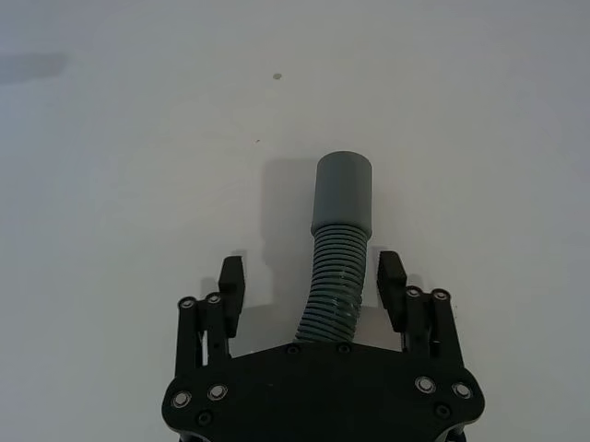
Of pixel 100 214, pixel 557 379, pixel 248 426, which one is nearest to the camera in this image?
pixel 248 426

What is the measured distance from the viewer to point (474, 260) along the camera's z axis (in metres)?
0.177

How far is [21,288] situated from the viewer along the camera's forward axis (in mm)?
188

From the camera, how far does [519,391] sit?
15.4cm

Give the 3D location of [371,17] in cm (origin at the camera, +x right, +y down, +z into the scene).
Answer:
(5.1, -13.9, 24.6)

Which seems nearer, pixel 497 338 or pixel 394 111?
pixel 497 338

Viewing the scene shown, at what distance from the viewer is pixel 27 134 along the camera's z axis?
0.759 ft

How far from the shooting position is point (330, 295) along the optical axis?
15.4cm

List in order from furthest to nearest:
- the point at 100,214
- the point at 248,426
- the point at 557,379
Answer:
the point at 100,214 → the point at 557,379 → the point at 248,426

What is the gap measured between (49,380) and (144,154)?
12.8 centimetres

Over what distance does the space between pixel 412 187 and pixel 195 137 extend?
130 millimetres

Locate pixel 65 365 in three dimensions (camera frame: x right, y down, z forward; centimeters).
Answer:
(-11.0, 6.9, 17.1)

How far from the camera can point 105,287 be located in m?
0.185

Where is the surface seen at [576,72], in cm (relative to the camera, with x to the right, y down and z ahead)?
(16.5, -8.8, 21.2)

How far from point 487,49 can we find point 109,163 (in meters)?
0.244

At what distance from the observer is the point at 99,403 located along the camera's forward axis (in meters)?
0.163

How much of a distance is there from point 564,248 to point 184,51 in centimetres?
25.6

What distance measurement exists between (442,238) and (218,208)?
0.388 feet

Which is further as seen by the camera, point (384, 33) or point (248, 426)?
point (384, 33)

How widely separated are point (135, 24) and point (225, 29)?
0.228 ft

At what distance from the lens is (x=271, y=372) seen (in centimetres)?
10.8

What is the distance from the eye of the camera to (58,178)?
215mm

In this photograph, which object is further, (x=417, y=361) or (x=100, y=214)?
(x=100, y=214)
